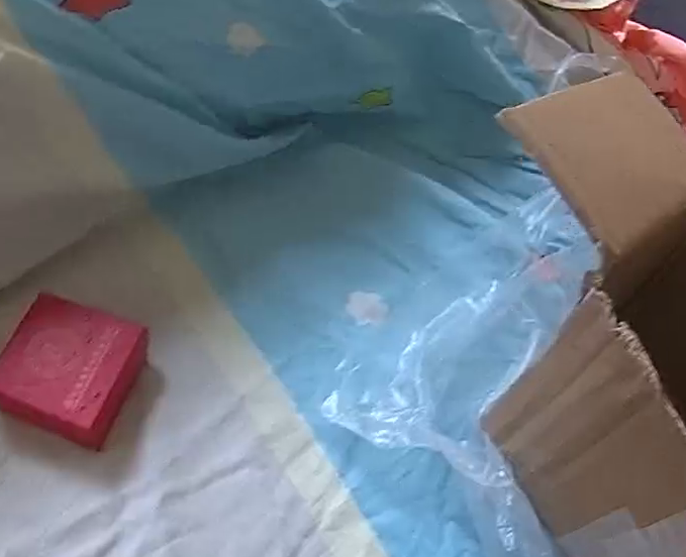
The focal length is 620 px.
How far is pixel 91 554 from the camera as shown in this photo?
10.77 inches

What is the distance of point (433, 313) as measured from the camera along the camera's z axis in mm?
404

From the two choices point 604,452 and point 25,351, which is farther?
point 25,351

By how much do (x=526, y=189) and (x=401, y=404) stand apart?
0.807 ft

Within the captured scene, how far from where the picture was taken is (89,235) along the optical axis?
15.37 inches

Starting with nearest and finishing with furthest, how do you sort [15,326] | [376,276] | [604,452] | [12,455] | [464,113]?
[604,452], [12,455], [15,326], [376,276], [464,113]

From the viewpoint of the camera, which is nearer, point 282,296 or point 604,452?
point 604,452

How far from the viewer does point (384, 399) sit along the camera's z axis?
340 mm

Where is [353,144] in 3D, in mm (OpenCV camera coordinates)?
(11, -103, 471)

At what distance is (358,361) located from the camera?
14.13 inches

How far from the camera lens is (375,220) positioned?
0.441 m

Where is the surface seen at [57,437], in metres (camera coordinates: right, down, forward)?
(-0.156, 0.085, 0.307)

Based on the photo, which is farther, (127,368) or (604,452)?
(127,368)

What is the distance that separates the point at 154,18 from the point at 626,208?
0.836 feet

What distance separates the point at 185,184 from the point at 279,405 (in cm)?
17.8

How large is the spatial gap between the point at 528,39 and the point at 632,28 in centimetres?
24.4

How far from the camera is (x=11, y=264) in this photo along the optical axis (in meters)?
0.334

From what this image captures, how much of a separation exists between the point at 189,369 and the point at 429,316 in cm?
15.6

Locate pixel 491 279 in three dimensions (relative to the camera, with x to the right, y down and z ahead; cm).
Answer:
(10.1, -0.3, 41.7)

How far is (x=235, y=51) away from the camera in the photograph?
1.174 feet

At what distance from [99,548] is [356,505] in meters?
0.141

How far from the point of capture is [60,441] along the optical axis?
12.03 inches

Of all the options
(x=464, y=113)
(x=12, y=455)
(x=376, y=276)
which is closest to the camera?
(x=12, y=455)
